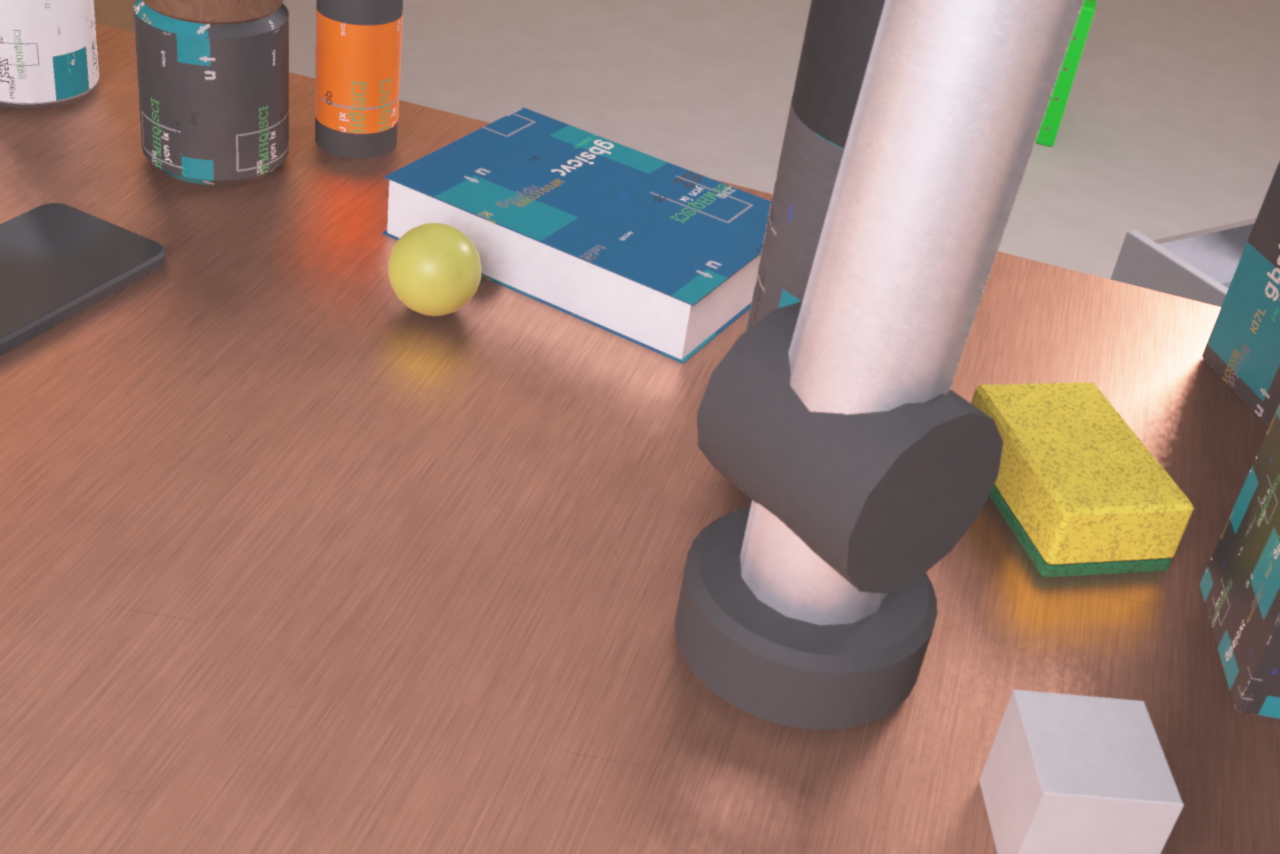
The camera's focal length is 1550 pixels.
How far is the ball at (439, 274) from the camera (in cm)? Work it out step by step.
Physical span: about 4.2 cm
Edges: (401, 236), (467, 302)
Span in pixels = sqrt((467 - 401)^2 + (302 - 236)^2) = 93 px
Depth = focal length * physical span / span in pixels = 1550 * 4.2 / 93 = 70.0 cm
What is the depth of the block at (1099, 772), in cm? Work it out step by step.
Physical span: about 6.3 cm
Edges: (982, 772), (1170, 772)
Span in pixels = 1170 - 982 = 188 px
Depth = focal length * physical span / span in pixels = 1550 * 6.3 / 188 = 51.9 cm
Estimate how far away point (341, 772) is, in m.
0.494
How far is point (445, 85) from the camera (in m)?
2.456
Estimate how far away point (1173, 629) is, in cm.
60.7
